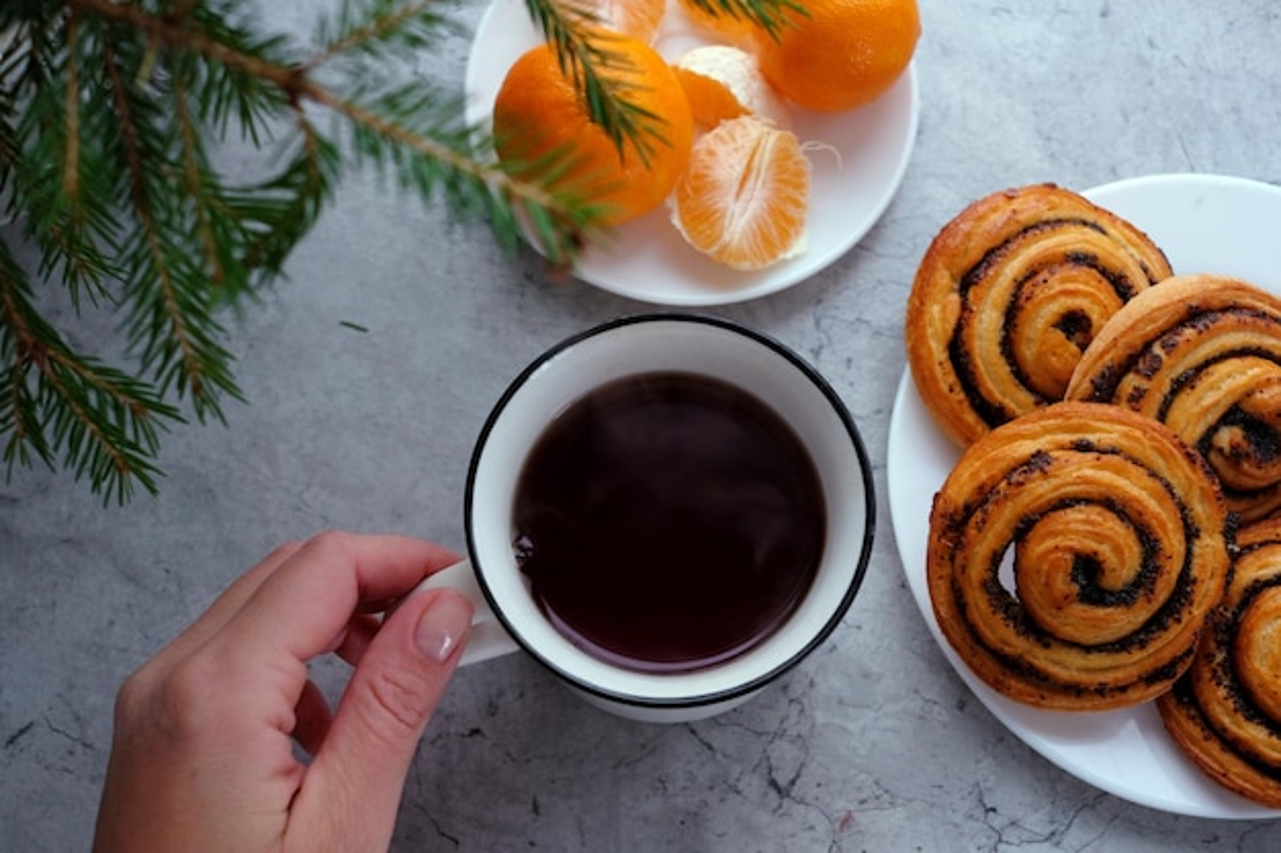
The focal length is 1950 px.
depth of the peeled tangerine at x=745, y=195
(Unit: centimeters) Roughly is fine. Approximately 53cm
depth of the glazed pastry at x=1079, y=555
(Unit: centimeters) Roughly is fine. Approximately 49cm
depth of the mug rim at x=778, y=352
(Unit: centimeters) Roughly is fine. Approximately 46cm
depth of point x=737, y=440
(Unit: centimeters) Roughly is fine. Approximately 48cm
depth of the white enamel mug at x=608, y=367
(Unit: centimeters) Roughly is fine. Approximately 47cm
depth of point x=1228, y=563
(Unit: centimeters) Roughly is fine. Approximately 50cm
